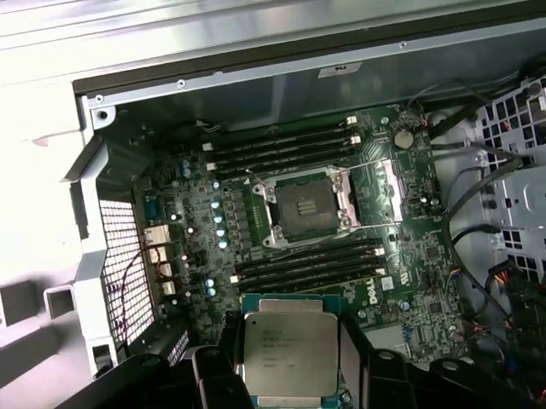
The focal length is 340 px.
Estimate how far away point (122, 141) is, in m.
0.244
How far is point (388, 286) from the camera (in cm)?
35.3
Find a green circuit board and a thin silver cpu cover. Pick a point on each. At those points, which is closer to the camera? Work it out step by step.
Green circuit board: at (395, 191), depth ≈ 30.0 cm
Thin silver cpu cover: at (291, 347), depth ≈ 14.6 cm
Comparison: 14.6 < 30.0
Answer: thin silver cpu cover
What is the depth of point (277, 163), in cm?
35.0
